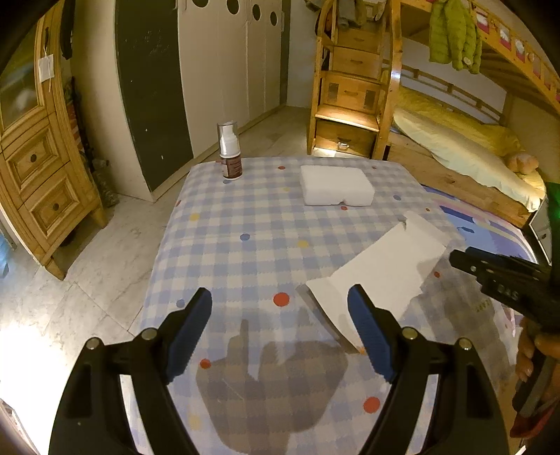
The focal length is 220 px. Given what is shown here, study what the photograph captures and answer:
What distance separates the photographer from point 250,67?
135.0 cm

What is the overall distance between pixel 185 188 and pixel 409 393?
1.265ft

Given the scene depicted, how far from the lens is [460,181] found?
101.6 centimetres

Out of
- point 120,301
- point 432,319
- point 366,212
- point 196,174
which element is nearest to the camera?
point 432,319

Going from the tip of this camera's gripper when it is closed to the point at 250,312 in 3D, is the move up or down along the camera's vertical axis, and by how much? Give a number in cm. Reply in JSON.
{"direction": "down", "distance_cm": 3.4}

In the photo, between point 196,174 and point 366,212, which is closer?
point 366,212

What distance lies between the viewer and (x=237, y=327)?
176mm

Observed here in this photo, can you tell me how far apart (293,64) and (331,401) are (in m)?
2.896

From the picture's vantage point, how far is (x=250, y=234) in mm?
255

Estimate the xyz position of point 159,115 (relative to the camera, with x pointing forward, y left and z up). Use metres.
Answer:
(0.800, 0.581, 0.586)

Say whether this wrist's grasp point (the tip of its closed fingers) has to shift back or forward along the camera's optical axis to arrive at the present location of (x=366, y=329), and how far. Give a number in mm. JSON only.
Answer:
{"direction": "back", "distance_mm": 46}

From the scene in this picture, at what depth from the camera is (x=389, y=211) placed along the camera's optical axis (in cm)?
29.3

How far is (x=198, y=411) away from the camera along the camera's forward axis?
120 mm

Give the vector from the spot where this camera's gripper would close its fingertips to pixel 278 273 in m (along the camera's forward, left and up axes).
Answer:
(0.087, 0.001, -0.003)

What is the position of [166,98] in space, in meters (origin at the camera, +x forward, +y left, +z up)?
(0.793, 0.556, 0.679)

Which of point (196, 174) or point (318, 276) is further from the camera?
point (196, 174)

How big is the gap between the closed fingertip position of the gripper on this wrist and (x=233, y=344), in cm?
7.7

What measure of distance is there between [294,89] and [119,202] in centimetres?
232.4

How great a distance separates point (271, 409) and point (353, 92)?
1702 millimetres

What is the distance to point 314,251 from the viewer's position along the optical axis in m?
0.238

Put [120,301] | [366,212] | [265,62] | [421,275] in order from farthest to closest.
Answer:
[265,62] > [120,301] > [366,212] > [421,275]

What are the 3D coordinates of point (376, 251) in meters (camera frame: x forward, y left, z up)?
(0.239, -0.116, -0.018)

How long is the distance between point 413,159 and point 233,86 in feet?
4.357

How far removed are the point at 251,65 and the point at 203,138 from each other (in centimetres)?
82.9

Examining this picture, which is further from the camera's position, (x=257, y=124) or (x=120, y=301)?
(x=257, y=124)

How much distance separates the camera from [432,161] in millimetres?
1032

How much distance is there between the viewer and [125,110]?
24.12 inches
